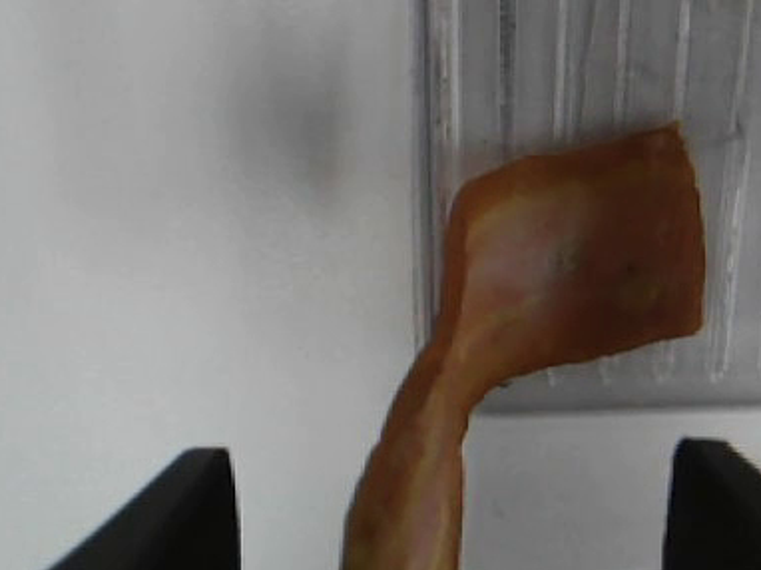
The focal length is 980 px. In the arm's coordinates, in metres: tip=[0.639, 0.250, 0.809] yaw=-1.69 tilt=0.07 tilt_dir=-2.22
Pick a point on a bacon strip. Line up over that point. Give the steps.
Bacon strip: pixel (552, 280)
Where the gripper would land: (445, 485)
Gap right in the image ≈ 0.025 m
Gap up in the image ≈ -0.001 m
Image right, in the arm's axes = (cos(yaw), sin(yaw)) = (cos(-1.69), sin(-1.69)) = (-0.119, -0.993)
Image up, in the arm's axes = (-sin(yaw), cos(yaw)) = (0.993, -0.119)
Move = gap right · image right + gap up · image up = 0.025 · (-0.119, -0.993) + (-0.001) · (0.993, -0.119) = (-0.004, -0.025) m
New position = tip + move = (0.639, 0.250) + (-0.004, -0.025) = (0.635, 0.225) m
Length of the move = √((-0.004)² + (-0.025)²) = 0.025 m
Already lined up (within 0.02 m)? 0.025 ≥ 0.02, so no
